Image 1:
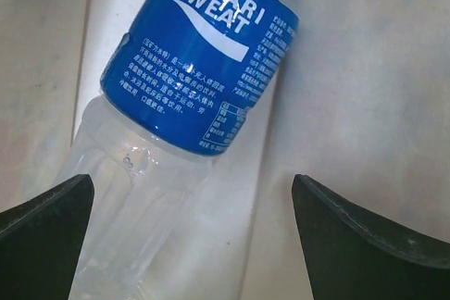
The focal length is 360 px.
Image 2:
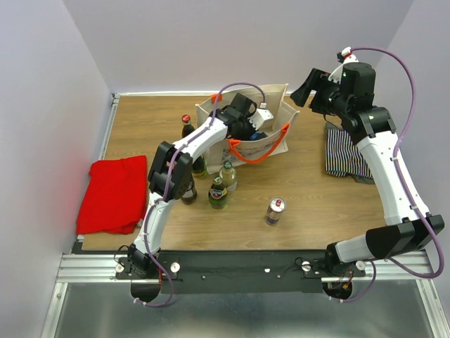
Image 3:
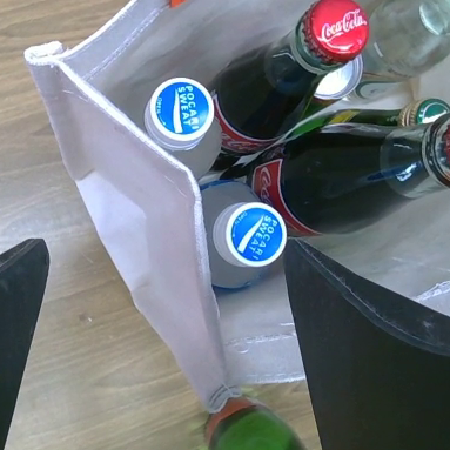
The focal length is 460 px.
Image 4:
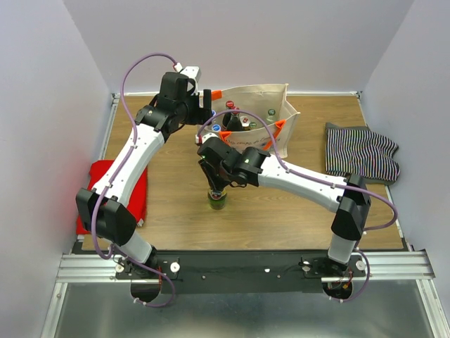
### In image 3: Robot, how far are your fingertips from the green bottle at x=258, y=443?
24.4 cm

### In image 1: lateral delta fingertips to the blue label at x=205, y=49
Right by 0.6 cm

